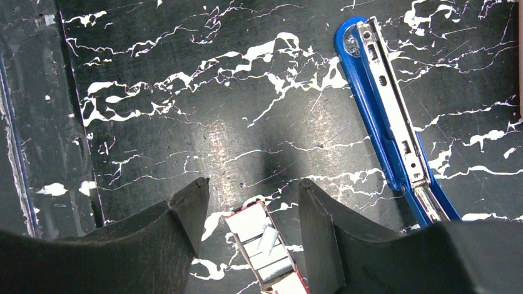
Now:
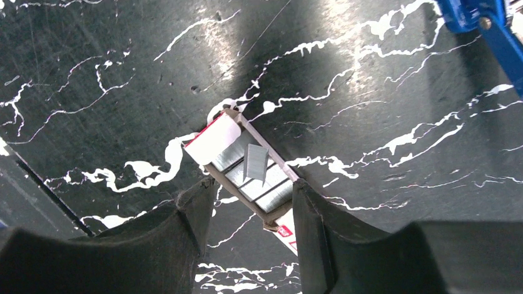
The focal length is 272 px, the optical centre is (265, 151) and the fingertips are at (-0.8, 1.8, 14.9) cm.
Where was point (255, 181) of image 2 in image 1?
[262, 254]
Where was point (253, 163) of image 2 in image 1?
[266, 240]
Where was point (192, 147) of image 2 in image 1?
[228, 220]
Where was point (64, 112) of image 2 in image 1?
[151, 177]
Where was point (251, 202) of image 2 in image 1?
[255, 270]
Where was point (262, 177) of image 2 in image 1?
[268, 252]
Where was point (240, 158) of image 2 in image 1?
[259, 234]
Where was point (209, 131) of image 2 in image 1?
[244, 212]
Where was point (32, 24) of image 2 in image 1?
[163, 126]
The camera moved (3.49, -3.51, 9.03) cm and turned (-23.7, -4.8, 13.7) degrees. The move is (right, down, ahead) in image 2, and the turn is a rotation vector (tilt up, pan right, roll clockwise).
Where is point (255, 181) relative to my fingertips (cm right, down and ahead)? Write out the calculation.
In image 1: (262, 254)
Lens distortion: small
Without the rotation = (262, 254) rotated by (23.7, 4.8, -13.7) degrees = (294, 133)
Parallax in y = 133 - 181 = -48 px
Pixels from centre = 133 - 151 = -18 px
Depth = (focal length * move down - pixels from centre * move ahead) / parallax = (272 * (-3.51) - (-18) * 9.03) / (-48) = (-954.72 - (-162.54)) / (-48) = -792.18 / (-48) = 16.5 cm
Right of the camera = (x - centre x) * depth / focal length = (255 - 265) * 16.5 / 272 = -0.6 cm
Down from the camera = (y - centre y) * depth / focal length = (181 - 151) * 16.5 / 272 = 1.8 cm
From the fingertips = (right, down, depth) - fingertips = (-0.6, 1.8, 16.5) - (-0.8, 1.8, 14.9) = (0.2, 0.0, 1.6) cm
Between the fingers? maybe
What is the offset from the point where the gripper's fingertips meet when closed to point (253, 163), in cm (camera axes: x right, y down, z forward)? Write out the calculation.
In image 1: (266, 240)
Lens distortion: small
Without the rotation = (266, 240) rotated by (23.7, 4.8, -13.7) degrees = (295, 120)
Parallax in y = 120 - 163 = -43 px
Pixels from centre = 120 - 151 = -31 px
Depth = (focal length * move down - pixels from centre * move ahead) / parallax = (272 * (-3.51) - (-31) * 9.03) / (-43) = (-954.72 - (-279.93)) / (-43) = -674.79 / (-43) = 15.7 cm
Right of the camera = (x - centre x) * depth / focal length = (253 - 265) * 15.7 / 272 = -0.7 cm
Down from the camera = (y - centre y) * depth / focal length = (163 - 151) * 15.7 / 272 = 0.7 cm
From the fingertips = (right, down, depth) - fingertips = (-0.7, 0.7, 15.7) - (-0.8, 1.8, 14.9) = (0.1, -1.1, 0.8) cm
Between the fingers? maybe
